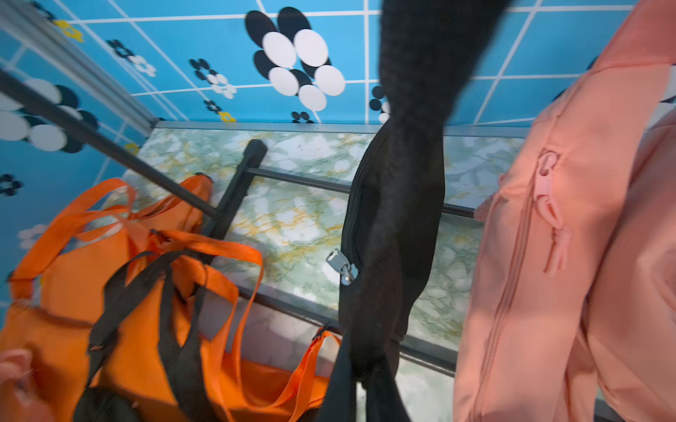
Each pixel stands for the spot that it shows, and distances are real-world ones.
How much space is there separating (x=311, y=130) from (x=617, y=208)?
0.45m

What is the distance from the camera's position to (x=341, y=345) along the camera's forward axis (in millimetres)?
63

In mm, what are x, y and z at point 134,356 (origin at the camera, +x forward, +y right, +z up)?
(286, -263, -170)

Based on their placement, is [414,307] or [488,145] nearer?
[414,307]

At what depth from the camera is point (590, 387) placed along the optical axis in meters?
0.19

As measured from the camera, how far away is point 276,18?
35.9 centimetres

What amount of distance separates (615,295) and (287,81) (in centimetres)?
50.3

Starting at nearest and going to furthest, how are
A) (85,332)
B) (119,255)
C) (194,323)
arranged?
(194,323) → (85,332) → (119,255)

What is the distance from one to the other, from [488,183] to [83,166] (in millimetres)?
822

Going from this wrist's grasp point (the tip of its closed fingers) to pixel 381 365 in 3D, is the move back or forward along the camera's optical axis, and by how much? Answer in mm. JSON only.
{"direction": "back", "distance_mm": 24}

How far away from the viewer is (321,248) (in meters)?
0.37

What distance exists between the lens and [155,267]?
32.3 cm

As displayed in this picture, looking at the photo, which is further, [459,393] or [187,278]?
[187,278]

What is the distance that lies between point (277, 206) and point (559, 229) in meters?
0.38

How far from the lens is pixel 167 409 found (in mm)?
260

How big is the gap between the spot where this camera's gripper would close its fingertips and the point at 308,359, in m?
0.21

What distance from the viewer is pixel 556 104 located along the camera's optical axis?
0.512 feet

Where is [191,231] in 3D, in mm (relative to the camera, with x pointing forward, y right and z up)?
(411, -279, -40)

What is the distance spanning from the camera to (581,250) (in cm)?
18.2

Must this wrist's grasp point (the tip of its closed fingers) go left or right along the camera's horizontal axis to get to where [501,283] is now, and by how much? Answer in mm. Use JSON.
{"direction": "right", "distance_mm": 117}

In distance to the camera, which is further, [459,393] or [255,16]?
[255,16]

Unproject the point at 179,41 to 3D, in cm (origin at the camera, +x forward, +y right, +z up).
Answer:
(42.1, -30.7, 27.6)

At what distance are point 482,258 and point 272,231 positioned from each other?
0.31 meters

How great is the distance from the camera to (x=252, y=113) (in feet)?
1.75

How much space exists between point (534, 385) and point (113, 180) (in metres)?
0.72

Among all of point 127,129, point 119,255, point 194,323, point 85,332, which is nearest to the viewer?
point 194,323

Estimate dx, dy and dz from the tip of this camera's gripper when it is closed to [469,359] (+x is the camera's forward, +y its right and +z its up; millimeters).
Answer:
(89, 92, -61)
